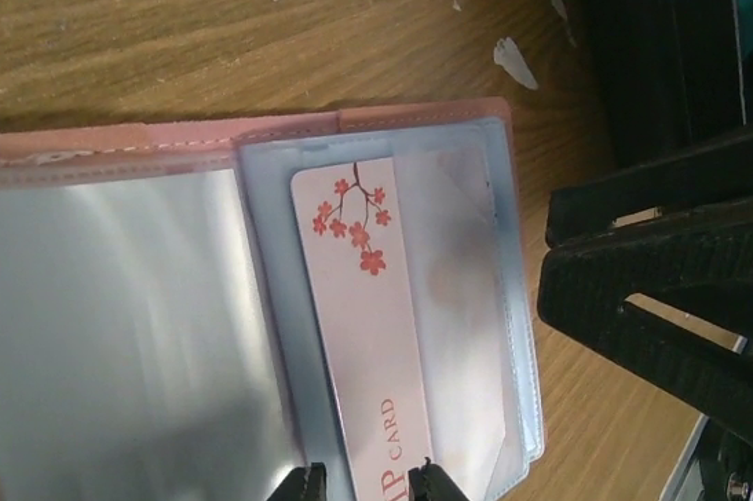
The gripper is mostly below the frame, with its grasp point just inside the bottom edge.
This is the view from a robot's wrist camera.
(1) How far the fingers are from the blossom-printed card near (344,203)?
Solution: About 6 cm
